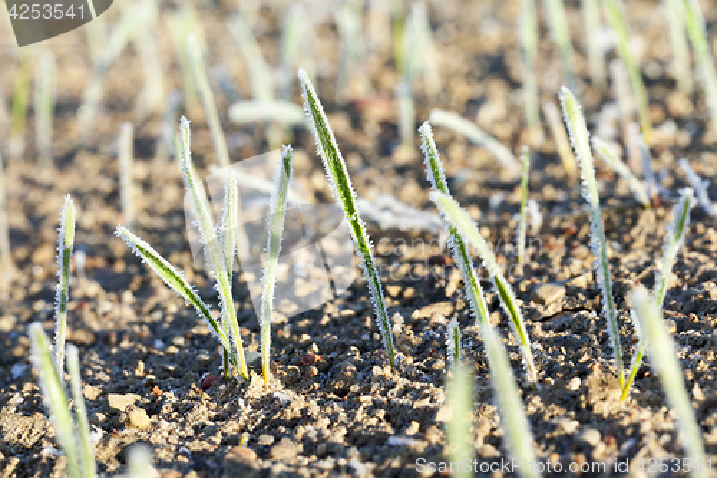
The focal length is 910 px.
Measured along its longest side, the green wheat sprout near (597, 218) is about 85 mm.
